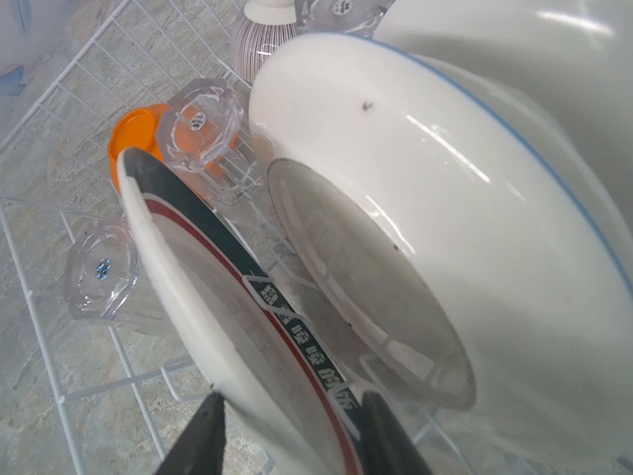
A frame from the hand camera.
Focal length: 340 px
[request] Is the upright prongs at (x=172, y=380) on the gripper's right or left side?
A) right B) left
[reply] B)
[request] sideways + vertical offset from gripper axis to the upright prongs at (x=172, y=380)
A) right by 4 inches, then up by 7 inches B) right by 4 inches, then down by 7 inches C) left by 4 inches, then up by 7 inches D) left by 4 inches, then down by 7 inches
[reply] D)
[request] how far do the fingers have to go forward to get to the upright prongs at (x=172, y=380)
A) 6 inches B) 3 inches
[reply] A)
